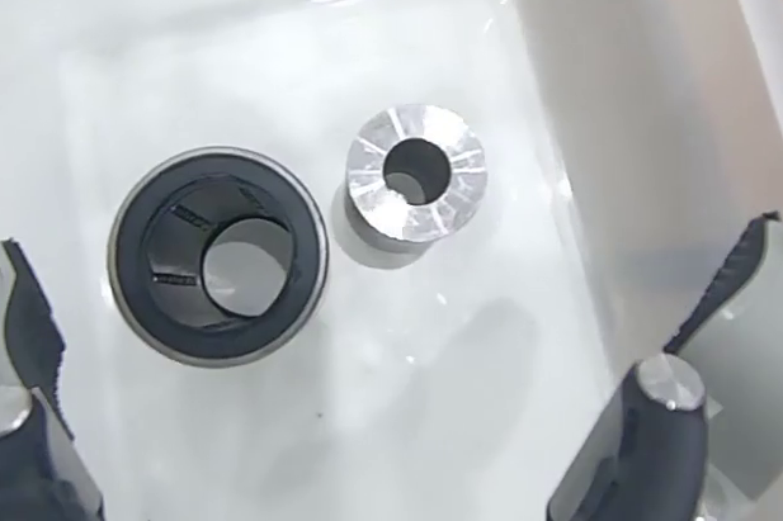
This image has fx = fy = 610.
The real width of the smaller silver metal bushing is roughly four centimetres.
